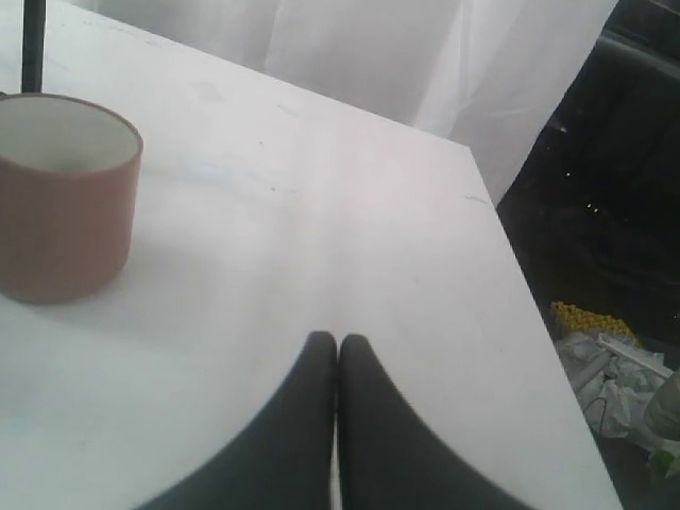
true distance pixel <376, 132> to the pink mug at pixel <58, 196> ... 474 millimeters
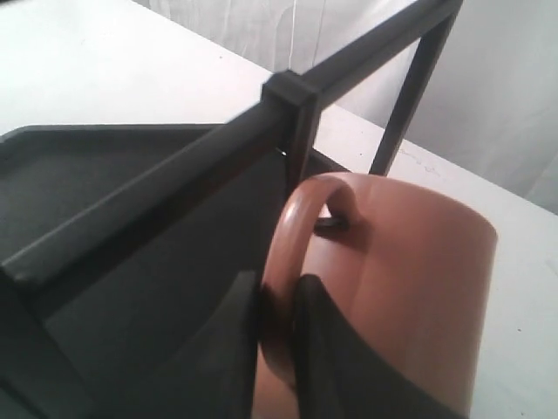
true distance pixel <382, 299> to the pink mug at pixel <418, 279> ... 12 millimeters
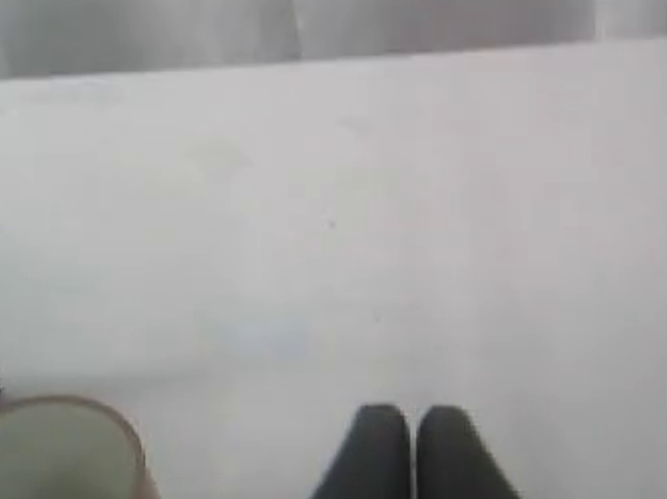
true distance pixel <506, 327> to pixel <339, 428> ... 106 millimeters
